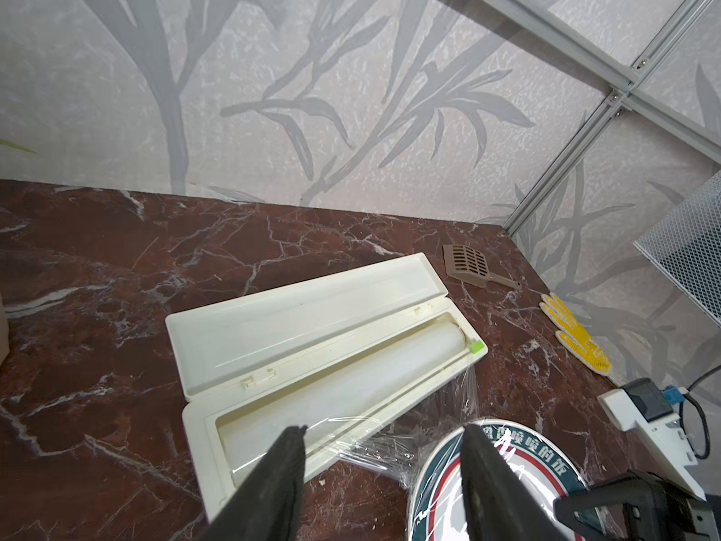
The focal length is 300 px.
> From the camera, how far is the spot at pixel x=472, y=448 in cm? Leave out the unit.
8.2
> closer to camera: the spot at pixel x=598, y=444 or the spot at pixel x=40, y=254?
spot at pixel x=40, y=254
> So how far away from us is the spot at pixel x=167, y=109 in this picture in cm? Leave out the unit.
42.8
